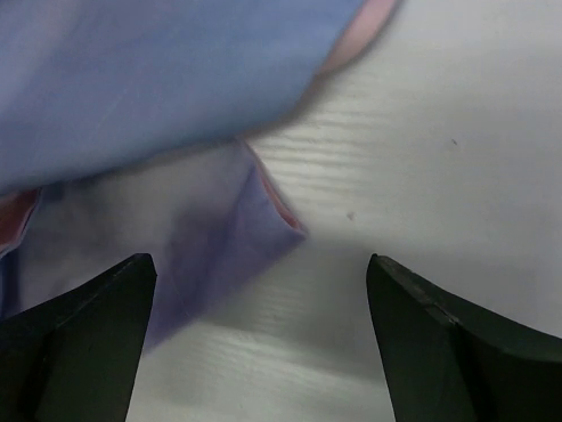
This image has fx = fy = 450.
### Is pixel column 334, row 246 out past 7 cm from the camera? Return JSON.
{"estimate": true}

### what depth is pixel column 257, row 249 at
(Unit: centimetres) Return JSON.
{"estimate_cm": 16.0}

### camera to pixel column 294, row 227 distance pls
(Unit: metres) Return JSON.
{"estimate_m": 0.156}

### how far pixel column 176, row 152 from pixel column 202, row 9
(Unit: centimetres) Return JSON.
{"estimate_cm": 5.0}

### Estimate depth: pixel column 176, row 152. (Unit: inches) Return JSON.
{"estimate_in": 6.4}

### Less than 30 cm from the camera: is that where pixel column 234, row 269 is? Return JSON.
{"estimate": true}

